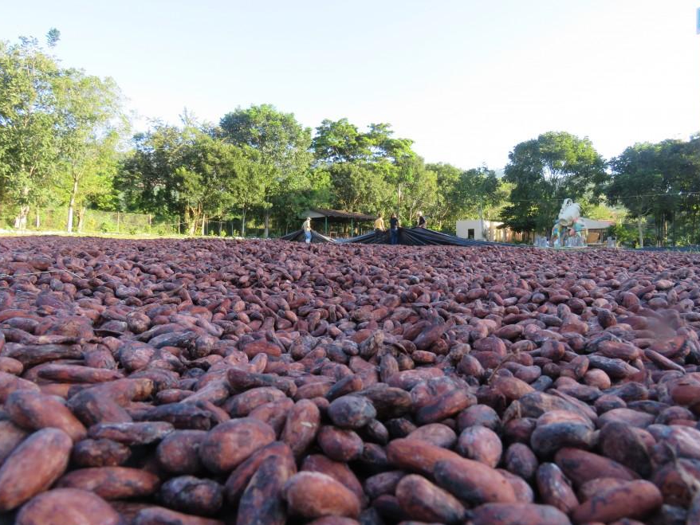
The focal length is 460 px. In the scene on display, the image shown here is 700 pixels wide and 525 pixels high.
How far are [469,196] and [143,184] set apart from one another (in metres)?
21.6

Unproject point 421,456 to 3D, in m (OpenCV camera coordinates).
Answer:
(0.14, 0.37, 0.88)

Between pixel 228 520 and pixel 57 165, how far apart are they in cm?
2419

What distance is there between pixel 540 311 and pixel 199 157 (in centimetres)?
2729

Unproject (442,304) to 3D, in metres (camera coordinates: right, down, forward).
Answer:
(0.51, 0.23, 2.55)

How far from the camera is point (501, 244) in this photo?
10453 mm

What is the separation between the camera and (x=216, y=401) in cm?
115

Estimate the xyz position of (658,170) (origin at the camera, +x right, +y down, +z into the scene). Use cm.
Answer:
(1544, -459, 2314)

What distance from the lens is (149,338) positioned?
1.89 metres

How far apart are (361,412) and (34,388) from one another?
0.82 metres

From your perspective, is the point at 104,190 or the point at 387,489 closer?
the point at 387,489

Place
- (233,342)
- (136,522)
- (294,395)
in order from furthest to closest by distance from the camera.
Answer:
(233,342), (294,395), (136,522)

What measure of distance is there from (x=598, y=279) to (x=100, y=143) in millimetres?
25992

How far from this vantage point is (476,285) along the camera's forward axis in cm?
319

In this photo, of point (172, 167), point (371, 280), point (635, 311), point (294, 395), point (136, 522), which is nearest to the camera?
point (136, 522)

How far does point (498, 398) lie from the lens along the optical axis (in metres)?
1.20

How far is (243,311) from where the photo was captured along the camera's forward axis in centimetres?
257

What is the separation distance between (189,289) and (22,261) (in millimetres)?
1537

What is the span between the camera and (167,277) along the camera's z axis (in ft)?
11.2

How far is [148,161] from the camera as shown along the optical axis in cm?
2792

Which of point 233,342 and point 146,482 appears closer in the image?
point 146,482

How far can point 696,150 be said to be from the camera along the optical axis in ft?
73.0
